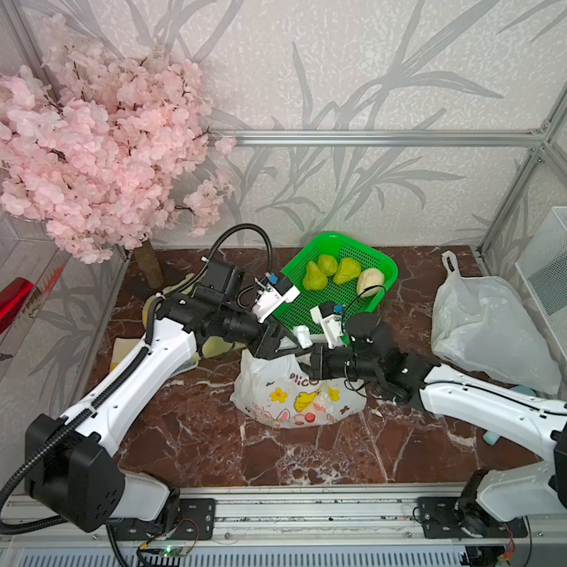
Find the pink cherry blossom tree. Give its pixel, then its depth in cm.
(104, 151), 73.2 cm
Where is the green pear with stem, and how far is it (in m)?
(313, 280), 1.071 m
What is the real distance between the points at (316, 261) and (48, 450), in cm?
83.8
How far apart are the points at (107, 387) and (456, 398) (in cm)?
46.3
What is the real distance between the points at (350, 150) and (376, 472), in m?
0.787
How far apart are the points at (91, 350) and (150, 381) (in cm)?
68.0
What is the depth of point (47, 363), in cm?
90.3
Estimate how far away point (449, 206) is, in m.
1.158
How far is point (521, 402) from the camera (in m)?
0.487
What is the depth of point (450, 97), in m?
0.910
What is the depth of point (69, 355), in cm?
99.8
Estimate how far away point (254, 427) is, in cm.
87.1
